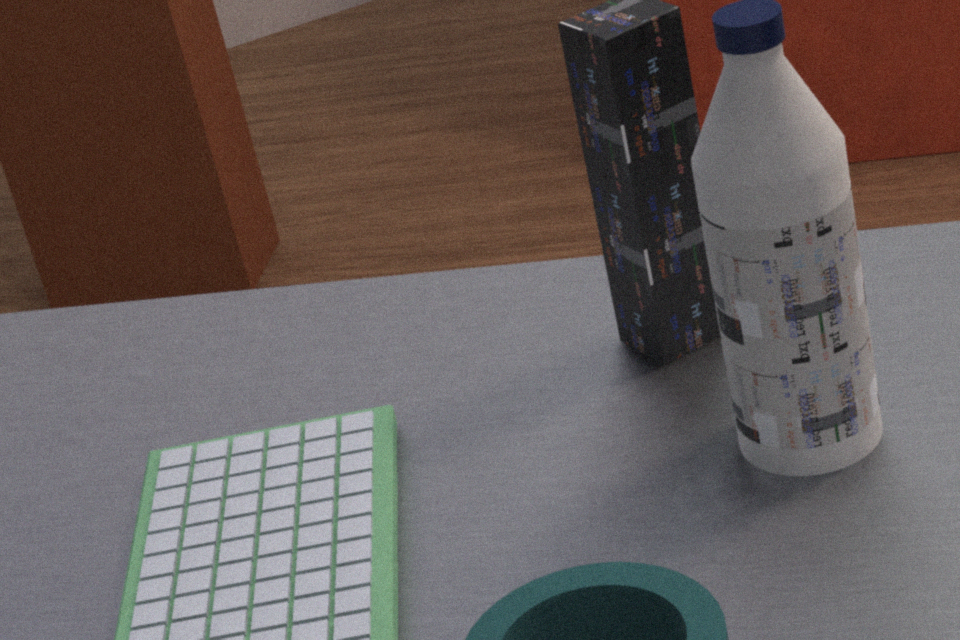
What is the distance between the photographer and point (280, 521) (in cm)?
101.8

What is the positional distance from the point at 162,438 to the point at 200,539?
13.6 cm

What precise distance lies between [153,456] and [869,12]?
185.2 centimetres

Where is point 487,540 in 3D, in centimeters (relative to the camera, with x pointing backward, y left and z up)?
(-100.0, -0.4, -10.3)

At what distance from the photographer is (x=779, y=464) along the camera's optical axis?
0.995m

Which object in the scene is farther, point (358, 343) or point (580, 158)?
point (580, 158)

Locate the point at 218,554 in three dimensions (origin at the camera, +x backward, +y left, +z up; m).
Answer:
(-1.010, 0.124, -0.111)

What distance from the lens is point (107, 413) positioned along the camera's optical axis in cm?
117.9

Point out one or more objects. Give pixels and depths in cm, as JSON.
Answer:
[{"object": "bottle", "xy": [784, 257], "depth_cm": 93.6}]

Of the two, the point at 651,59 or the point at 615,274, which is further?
the point at 615,274

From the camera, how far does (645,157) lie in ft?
3.450

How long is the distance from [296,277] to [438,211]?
0.233 m

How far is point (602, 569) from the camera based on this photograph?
0.880m

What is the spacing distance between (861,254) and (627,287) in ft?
0.482

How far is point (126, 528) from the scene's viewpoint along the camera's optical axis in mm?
1073

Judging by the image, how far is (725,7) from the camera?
92.7 cm

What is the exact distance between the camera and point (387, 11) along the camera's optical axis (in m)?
3.749

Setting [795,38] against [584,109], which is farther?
[795,38]
